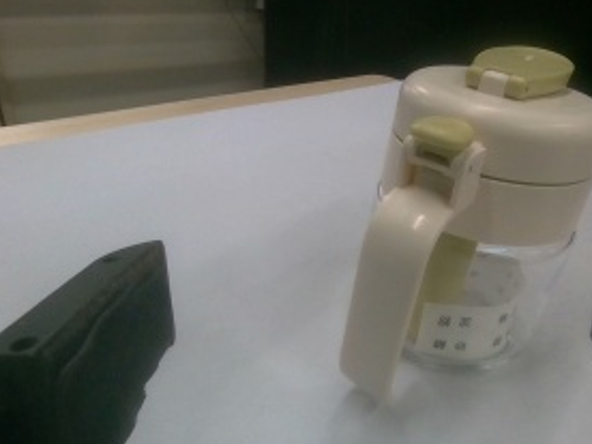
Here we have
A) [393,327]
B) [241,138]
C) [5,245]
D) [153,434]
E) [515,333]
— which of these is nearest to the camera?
[393,327]

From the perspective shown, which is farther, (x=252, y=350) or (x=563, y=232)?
(x=252, y=350)

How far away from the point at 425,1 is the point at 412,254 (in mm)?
1111

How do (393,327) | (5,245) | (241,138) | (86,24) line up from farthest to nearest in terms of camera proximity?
1. (86,24)
2. (241,138)
3. (5,245)
4. (393,327)

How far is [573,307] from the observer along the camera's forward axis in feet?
0.797

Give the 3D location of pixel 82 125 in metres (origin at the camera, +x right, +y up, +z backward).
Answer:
(-0.210, 0.095, -0.482)

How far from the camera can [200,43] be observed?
1.673 m

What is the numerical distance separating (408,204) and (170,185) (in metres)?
0.229

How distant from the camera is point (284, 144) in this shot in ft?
1.367

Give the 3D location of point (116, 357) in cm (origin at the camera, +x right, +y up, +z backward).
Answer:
(-2.7, -2.0, -7.2)

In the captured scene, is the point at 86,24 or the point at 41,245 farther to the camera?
the point at 86,24

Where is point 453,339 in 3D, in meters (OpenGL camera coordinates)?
(0.067, -0.050, -0.192)

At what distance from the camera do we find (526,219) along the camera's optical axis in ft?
0.503

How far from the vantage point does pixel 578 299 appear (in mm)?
249

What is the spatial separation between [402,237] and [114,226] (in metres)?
0.202

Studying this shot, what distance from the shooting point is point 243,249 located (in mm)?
273

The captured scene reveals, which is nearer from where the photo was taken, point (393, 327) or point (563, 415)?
point (393, 327)

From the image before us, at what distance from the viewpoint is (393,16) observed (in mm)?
1179

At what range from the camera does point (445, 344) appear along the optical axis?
194mm

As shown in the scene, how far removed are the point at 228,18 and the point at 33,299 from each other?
5.476ft

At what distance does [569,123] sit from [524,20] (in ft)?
2.883

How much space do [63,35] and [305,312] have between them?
57.12 inches

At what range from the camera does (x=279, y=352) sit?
0.206 m
